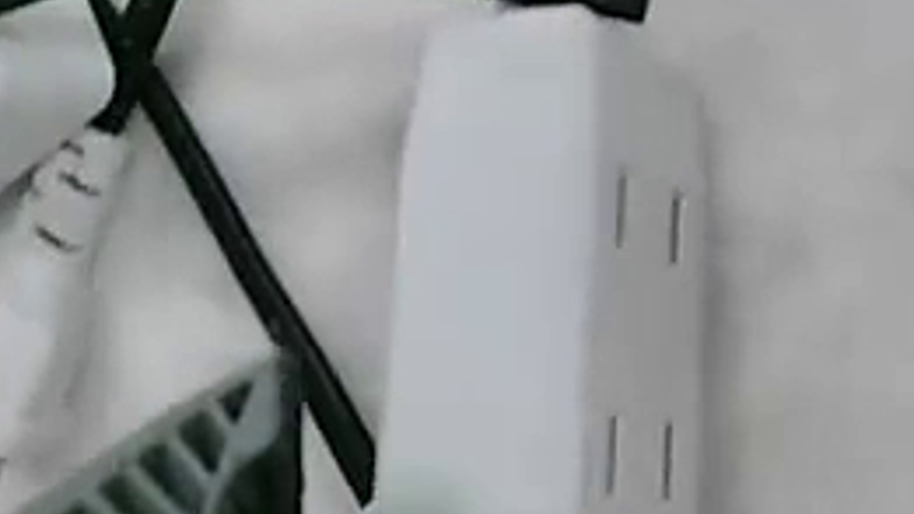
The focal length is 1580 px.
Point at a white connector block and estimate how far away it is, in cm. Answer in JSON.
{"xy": [544, 382], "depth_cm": 15.3}
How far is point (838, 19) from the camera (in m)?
0.17
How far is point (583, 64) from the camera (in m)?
0.16
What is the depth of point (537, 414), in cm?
15.3
